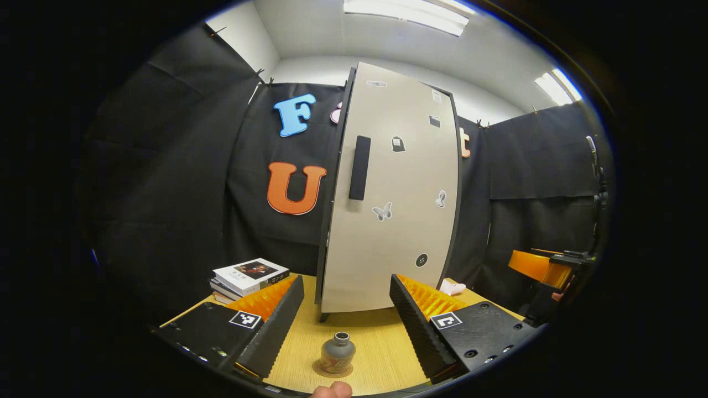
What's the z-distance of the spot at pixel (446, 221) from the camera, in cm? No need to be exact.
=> Depth: 44 centimetres.
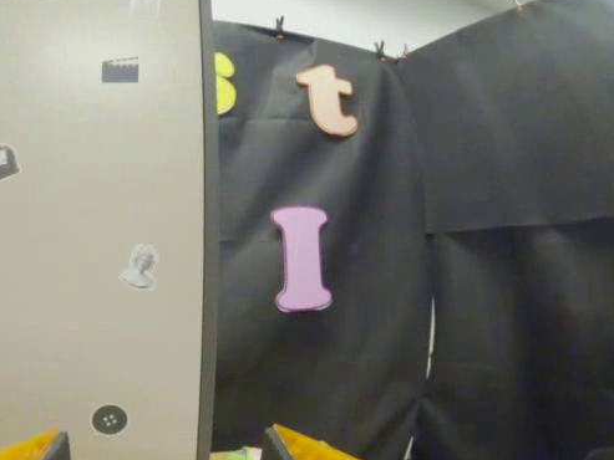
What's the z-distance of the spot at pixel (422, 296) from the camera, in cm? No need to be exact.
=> Depth: 122 centimetres.
